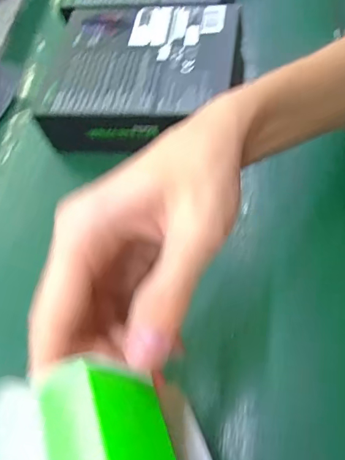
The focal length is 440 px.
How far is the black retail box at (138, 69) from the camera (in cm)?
44.8
